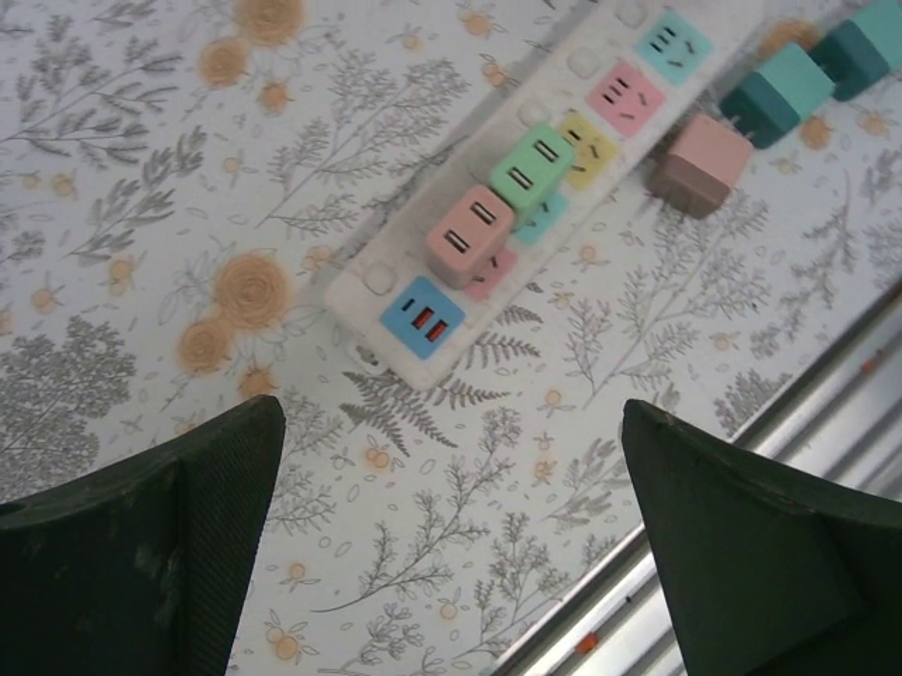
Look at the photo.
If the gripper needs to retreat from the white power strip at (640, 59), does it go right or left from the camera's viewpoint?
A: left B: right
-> A
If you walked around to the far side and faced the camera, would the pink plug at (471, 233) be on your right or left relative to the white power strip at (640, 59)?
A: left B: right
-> B
